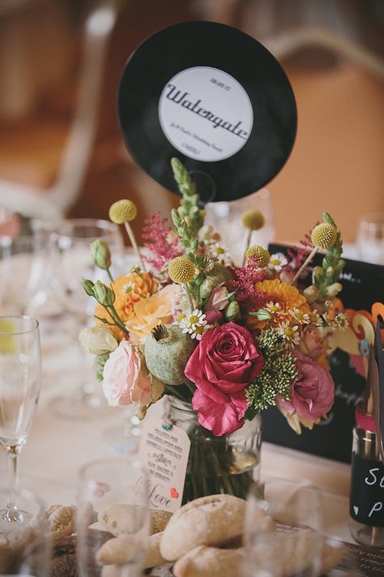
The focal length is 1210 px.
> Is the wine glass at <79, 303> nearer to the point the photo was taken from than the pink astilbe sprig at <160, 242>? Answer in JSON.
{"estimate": false}
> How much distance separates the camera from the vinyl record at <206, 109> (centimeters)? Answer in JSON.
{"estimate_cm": 115.1}
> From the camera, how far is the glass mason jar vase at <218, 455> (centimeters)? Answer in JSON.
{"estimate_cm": 108.1}
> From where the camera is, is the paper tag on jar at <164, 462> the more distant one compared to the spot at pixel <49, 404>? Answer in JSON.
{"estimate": false}
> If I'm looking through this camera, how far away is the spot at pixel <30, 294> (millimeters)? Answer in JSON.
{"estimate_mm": 1469}
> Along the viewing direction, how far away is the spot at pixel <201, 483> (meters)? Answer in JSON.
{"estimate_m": 1.080}
